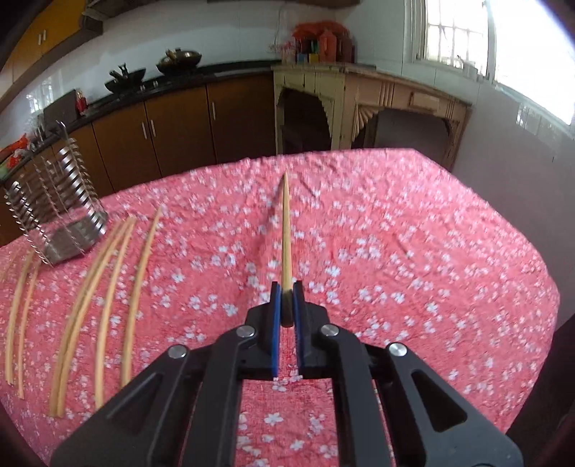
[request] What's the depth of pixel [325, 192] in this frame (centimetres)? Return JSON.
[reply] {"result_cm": 28.5}
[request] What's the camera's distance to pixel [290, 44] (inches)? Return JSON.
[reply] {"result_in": 49.0}
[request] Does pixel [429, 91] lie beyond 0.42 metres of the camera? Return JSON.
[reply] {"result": true}
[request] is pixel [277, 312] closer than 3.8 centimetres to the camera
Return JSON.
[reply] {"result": false}
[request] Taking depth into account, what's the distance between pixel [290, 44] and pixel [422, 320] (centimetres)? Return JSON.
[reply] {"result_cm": 190.1}
